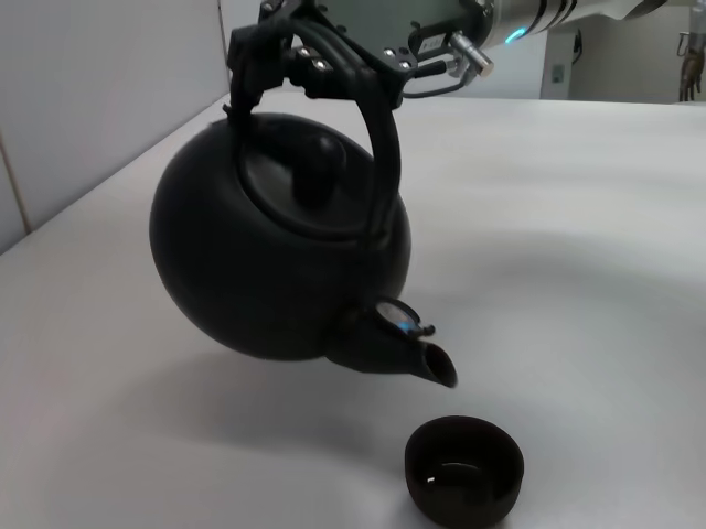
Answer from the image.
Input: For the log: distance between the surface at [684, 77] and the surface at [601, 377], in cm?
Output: The distance is about 226.3 cm.
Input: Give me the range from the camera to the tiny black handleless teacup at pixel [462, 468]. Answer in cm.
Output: The depth is 32.2 cm.
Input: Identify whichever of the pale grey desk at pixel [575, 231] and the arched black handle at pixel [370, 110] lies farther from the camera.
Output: It would be the pale grey desk.
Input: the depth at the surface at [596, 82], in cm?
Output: 203.4 cm, roughly.
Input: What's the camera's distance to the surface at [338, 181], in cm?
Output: Roughly 29.7 cm.
